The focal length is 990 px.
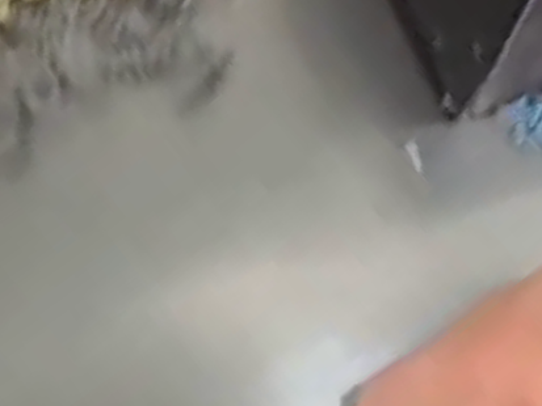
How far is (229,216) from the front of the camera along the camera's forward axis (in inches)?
18.04

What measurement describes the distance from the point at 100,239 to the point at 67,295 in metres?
0.029

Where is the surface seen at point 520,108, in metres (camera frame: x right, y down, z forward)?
(0.073, -0.028, 0.298)

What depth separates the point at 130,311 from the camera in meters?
0.444

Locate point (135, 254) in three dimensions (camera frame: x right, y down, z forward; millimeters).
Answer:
(-61, 24, 448)

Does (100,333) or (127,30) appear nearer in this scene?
(127,30)

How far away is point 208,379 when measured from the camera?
450mm

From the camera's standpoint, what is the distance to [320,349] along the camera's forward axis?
46.0 cm

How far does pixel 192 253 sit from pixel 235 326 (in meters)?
0.039

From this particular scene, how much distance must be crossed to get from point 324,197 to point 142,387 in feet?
0.391

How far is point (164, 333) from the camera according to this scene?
447 millimetres

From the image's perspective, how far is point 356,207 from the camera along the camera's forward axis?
461mm

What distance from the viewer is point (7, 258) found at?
425mm

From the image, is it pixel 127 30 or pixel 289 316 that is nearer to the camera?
pixel 127 30

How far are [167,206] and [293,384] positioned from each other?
9.9 centimetres

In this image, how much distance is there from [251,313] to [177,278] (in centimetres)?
3.8

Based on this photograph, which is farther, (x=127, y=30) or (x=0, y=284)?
(x=0, y=284)

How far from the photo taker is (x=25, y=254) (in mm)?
430

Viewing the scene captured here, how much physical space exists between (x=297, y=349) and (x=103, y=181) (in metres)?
0.117

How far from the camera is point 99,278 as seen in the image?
44.3 cm

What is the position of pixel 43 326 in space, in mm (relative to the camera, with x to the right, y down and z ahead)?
(-99, 54, 428)
